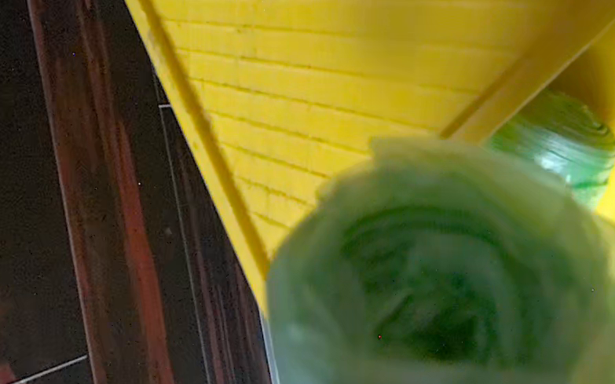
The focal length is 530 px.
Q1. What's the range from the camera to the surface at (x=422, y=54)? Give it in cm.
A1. 12.6 centimetres

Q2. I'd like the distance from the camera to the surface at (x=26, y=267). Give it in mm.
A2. 543 millimetres

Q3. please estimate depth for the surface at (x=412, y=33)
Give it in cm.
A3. 12.7 centimetres

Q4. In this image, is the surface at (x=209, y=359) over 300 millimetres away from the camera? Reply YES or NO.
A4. YES

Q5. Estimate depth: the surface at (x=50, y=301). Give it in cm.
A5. 55.5 centimetres

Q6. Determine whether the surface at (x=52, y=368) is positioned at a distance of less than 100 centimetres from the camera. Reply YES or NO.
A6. YES

